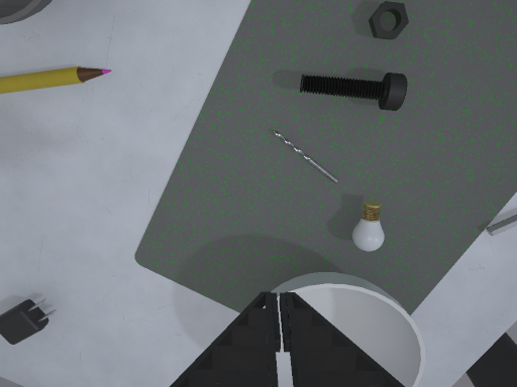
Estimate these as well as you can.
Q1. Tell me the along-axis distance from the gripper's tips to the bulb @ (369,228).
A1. ~11.0 cm

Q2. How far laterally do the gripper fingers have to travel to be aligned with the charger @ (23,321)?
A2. Left 20.8 cm

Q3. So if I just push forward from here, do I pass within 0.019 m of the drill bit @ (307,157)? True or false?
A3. False

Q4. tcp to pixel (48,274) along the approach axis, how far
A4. ~14.6 cm

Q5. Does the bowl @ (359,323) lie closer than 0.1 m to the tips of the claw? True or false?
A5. False

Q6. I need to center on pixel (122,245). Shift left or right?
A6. Left

